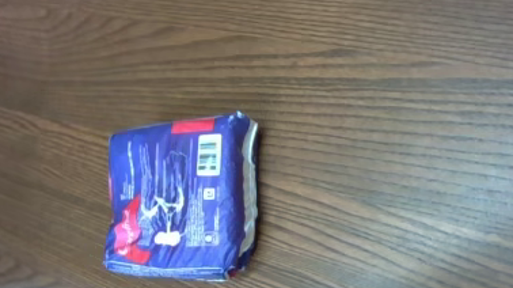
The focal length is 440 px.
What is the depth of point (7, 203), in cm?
49.6
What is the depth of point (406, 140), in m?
0.345
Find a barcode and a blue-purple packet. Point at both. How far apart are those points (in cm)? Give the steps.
Barcode: pixel (212, 139), depth ≈ 33.9 cm
Blue-purple packet: pixel (182, 163), depth ≈ 34.4 cm
Gap in the image plane ≈ 3.0 cm
Depth gap = 34.4 - 33.9 = 0.5 cm
Straight-line distance = sqrt(gap in the image plane^2 + depth gap^2) = sqrt(3.0^2 + 0.5^2) = 3.0 cm
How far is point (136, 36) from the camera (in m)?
0.451
